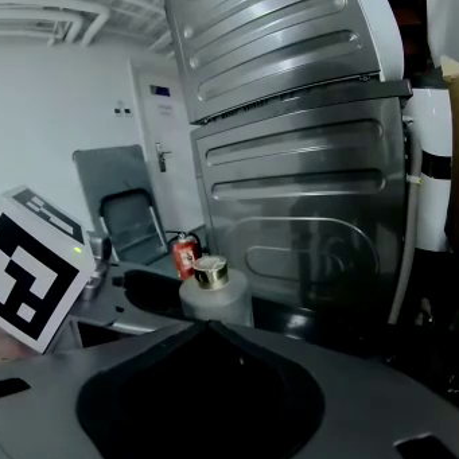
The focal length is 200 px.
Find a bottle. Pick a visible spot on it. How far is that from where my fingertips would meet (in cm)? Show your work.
Where the fingertips would meet: at (192, 319), depth ≈ 10.7 cm
Bottle: at (217, 291), depth ≈ 16.3 cm
Ahead = object depth - fingertip depth = 16.3 - 10.7 = 5.6 cm
Right of the fingertips ≈ 1.7 cm
Down from the fingertips ≈ 0.3 cm
Straight-line distance = √(ahead² + right² + down²) = √(5.6² + 1.7² + 0.3²) = 5.9 cm
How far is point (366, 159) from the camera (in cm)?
31.0
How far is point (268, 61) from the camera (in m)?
0.35
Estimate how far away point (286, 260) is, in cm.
48.5
